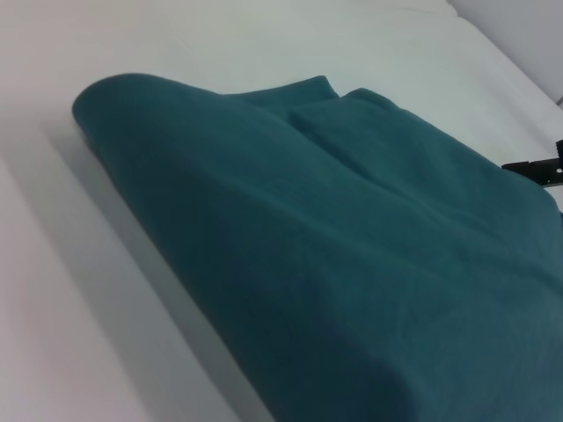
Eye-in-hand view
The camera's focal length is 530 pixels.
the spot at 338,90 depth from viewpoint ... 42 centimeters
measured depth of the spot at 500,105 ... 62 centimeters
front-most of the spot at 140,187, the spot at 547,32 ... The spot at 140,187
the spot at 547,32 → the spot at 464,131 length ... 35 centimeters
